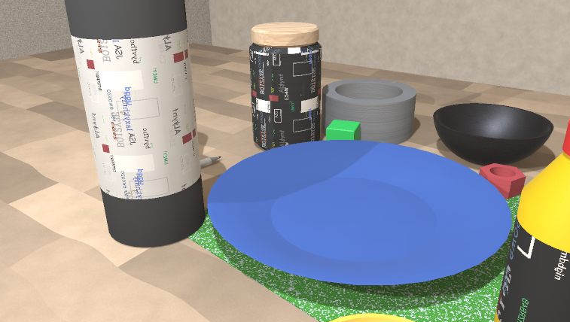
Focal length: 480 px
How far does the camera sit from the bowl near <491, 126>?
0.525 metres.
How much more distant from the viewpoint is the jar near <285, 83> than the point at <87, 103>?
0.156 metres.
Looking at this photo, would you say the plate near <359, 212> is nearer to the camera than the point at <496, 280>? Reply YES or NO.
NO.
Depth reading at the point at <345, 129>?
0.491 metres.
